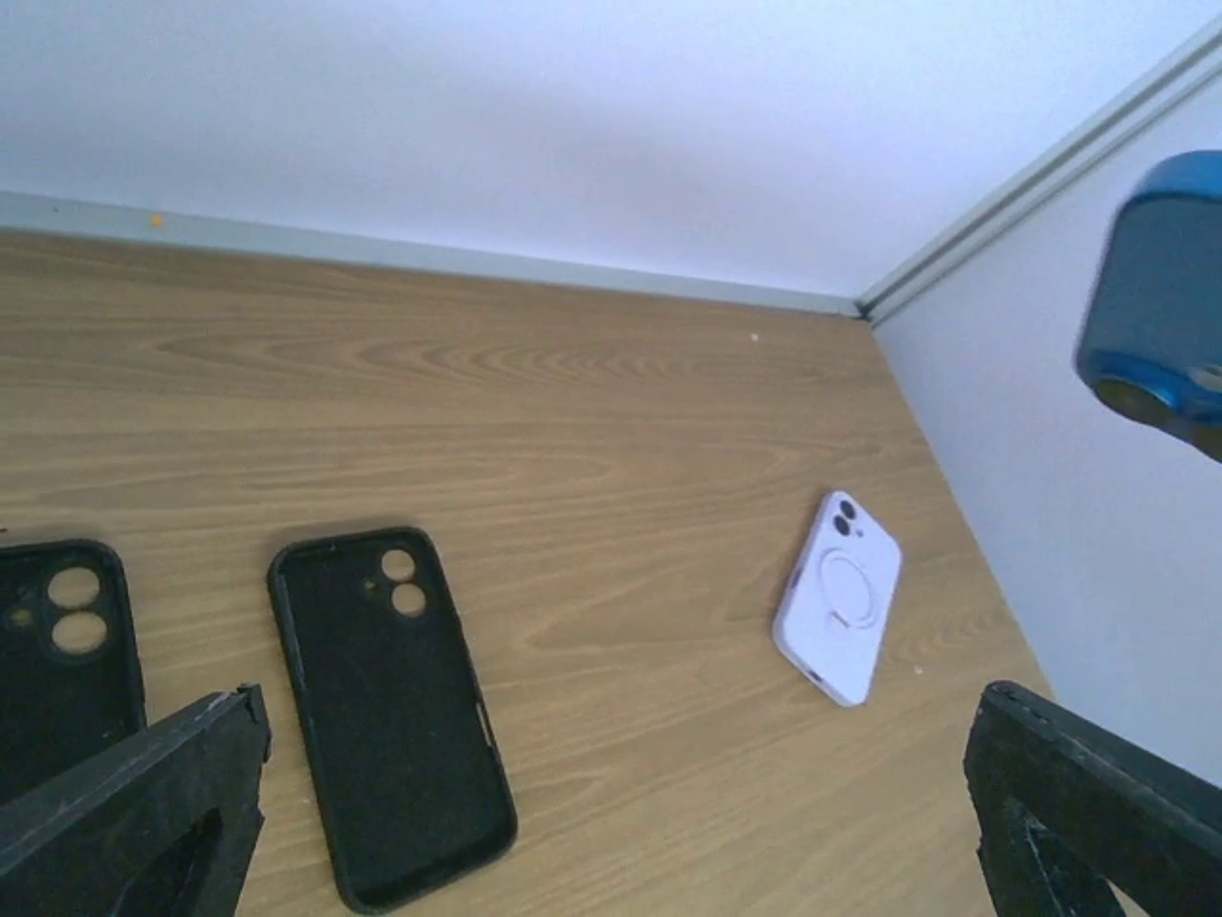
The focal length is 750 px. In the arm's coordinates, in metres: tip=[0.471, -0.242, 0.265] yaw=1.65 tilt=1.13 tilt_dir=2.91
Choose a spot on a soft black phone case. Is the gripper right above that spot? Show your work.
Soft black phone case: at (405, 763)
Going straight down, the gripper lands at: (249, 890)
Offset right in the image: about 0.050 m
Offset up in the image: about 0.048 m
Image right, in the arm's axes = (cos(yaw), sin(yaw)) = (cos(1.65), sin(1.65)) = (-0.079, 0.997)
Image up, in the arm's axes = (-sin(yaw), cos(yaw)) = (-0.997, -0.079)
Move = offset right * image right + offset up * image up = 0.050 * (-0.079, 0.997) + 0.048 * (-0.997, -0.079) = (-0.052, 0.046) m
Goal = tip + move = (0.471, -0.242) + (-0.052, 0.046) = (0.419, -0.196) m
Distance to move = sqrt((-0.052)^2 + 0.046^2) = 0.069 m
Lined up (within 0.02 m)? 0.069 >= 0.02, so no
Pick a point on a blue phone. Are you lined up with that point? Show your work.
Blue phone: at (1152, 329)
Going straight down, the gripper lands at: (249, 890)
Offset right in the image: about 0.068 m
Offset up in the image: about 0.059 m
Image right, in the arm's axes = (cos(yaw), sin(yaw)) = (cos(1.65), sin(1.65)) = (-0.079, 0.997)
Image up, in the arm's axes = (-sin(yaw), cos(yaw)) = (-0.997, -0.079)
Move = offset right * image right + offset up * image up = 0.068 * (-0.079, 0.997) + 0.059 * (-0.997, -0.079) = (-0.064, 0.063) m
Goal = tip + move = (0.471, -0.242) + (-0.064, 0.063) = (0.407, -0.179) m
Distance to move = sqrt((-0.064)^2 + 0.063^2) = 0.090 m
Lined up (within 0.02 m)? 0.090 >= 0.02, so no
